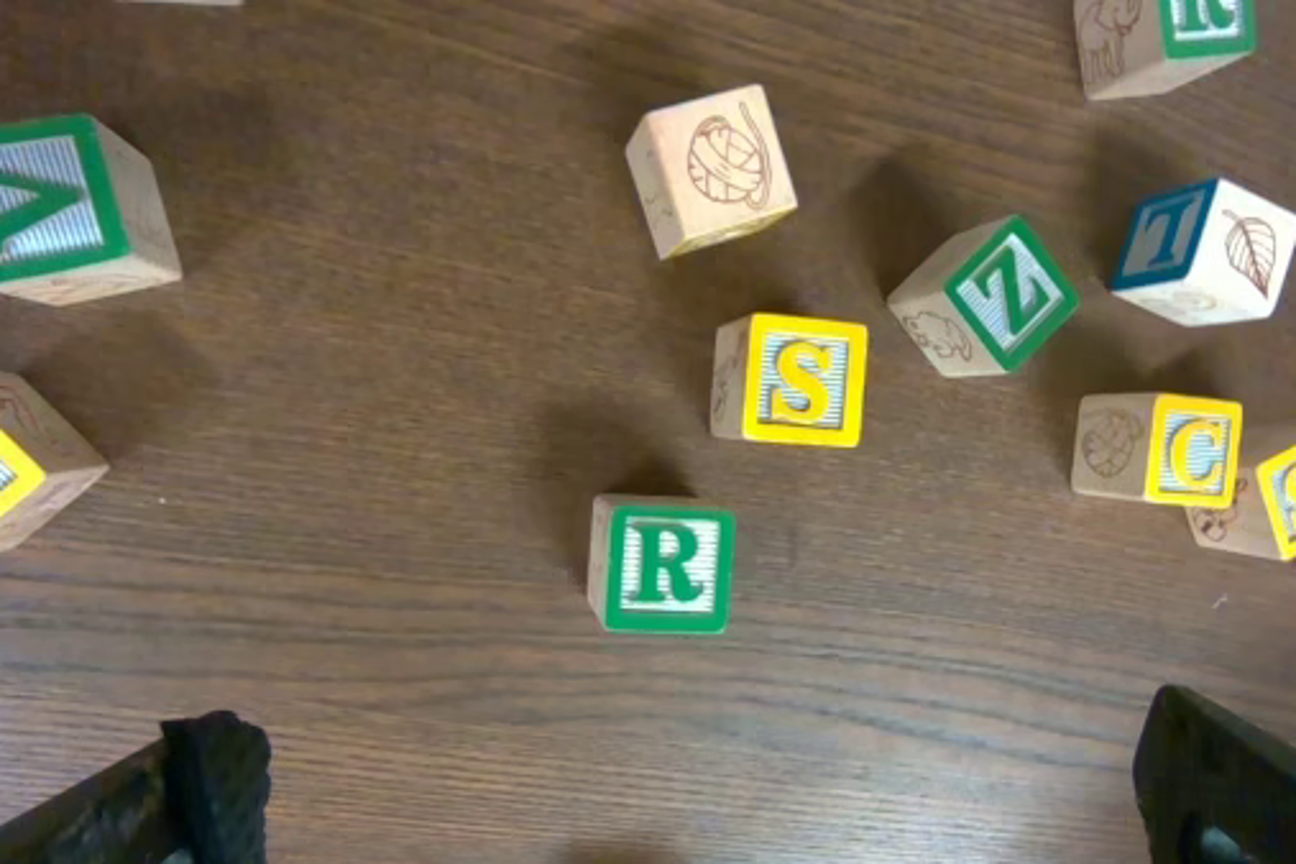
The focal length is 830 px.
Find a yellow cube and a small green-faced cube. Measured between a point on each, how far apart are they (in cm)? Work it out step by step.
Yellow cube: at (791, 359), depth ~ 20.3 cm
Small green-faced cube: at (660, 538), depth ~ 19.7 cm
Offset in the image plane ~ 5.3 cm
Depth offset = 20.3 - 19.7 = 0.6 cm
Total distance = sqrt(offset in the image plane**2 + depth offset**2) = sqrt(5.3**2 + 0.6**2) = 5.3 cm
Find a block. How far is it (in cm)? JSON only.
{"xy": [47, 187], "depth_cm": 16.6}
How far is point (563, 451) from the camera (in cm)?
22.2
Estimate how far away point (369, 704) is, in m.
0.21
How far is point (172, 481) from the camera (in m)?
0.20
